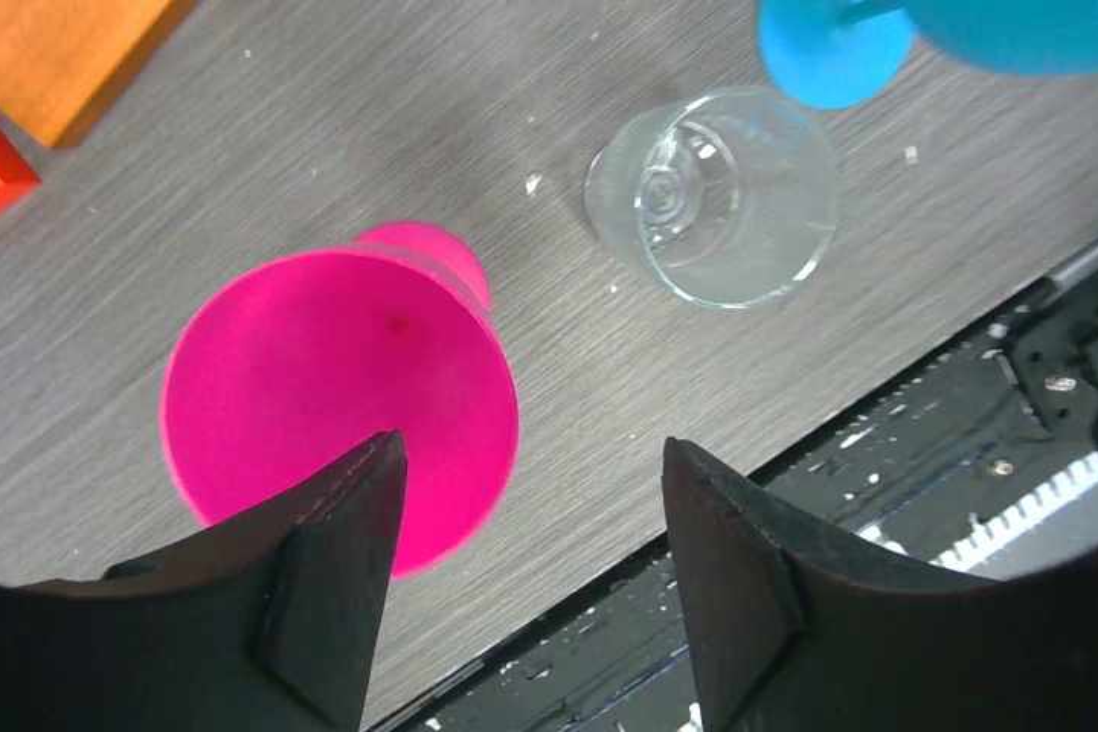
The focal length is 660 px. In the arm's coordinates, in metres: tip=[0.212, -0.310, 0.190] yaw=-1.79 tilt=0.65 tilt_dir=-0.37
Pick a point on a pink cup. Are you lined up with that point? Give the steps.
Pink cup: at (302, 346)
Going straight down, the gripper lands at: (525, 434)
Gap right in the image ≈ -0.059 m
Gap up in the image ≈ 0.016 m
Image right, in the arm's axes = (cos(yaw), sin(yaw)) = (cos(-1.79), sin(-1.79)) = (-0.217, -0.976)
Image up, in the arm's axes = (-sin(yaw), cos(yaw)) = (0.976, -0.217)
Move = gap right × image right + gap up × image up = -0.059 × (-0.217, -0.976) + 0.016 × (0.976, -0.217) = (0.028, 0.054) m
Goal = tip + move = (0.212, -0.310) + (0.028, 0.054) = (0.240, -0.256) m
Distance to move = √(0.028² + 0.054²) = 0.061 m
Lined up (within 0.02 m)? 0.061 ≥ 0.02, so no
